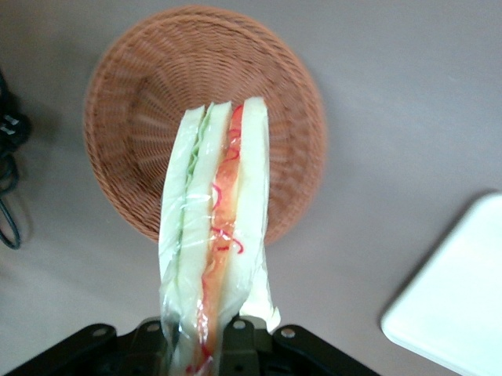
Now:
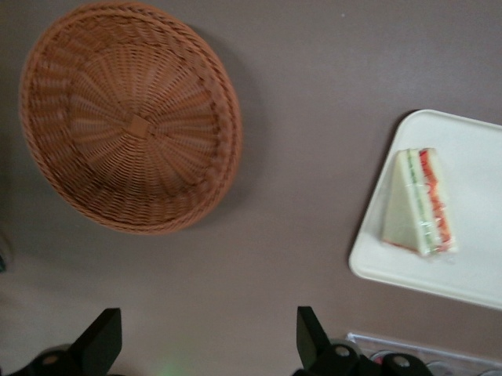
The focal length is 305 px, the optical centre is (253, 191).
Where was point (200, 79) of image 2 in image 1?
[284, 108]
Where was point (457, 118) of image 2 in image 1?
out of view
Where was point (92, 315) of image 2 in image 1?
[98, 312]
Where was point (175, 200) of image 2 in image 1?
hidden
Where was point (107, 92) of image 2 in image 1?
[181, 97]
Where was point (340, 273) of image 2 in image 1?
[367, 330]
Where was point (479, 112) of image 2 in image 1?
out of view
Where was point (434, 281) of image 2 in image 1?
[462, 360]
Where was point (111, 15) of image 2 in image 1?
[215, 23]
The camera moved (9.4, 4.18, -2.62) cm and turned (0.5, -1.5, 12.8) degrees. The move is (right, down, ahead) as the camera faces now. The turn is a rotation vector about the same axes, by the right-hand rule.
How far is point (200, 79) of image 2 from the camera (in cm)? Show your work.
Same point in image 1: (284, 108)
Lens distortion: small
Corrected for the turn = (284, 108) rotated by (-0.5, 1.5, -12.8) degrees = (273, 105)
Disparity in x = 273 - 200 = 73 px
Pixels from centre = 273 - 253 = 20 px
Depth = (focal length * move right - pixels from centre * move ahead) / disparity = (305 * 9.4 - 20 * (-2.62)) / 73 = (2867 - (-52.4)) / 73 = 2919.4 / 73 = 40.0 cm
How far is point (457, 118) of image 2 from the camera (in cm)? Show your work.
Same point in image 1: out of view, so can't triangulate
Estimated depth: about 39.9 cm
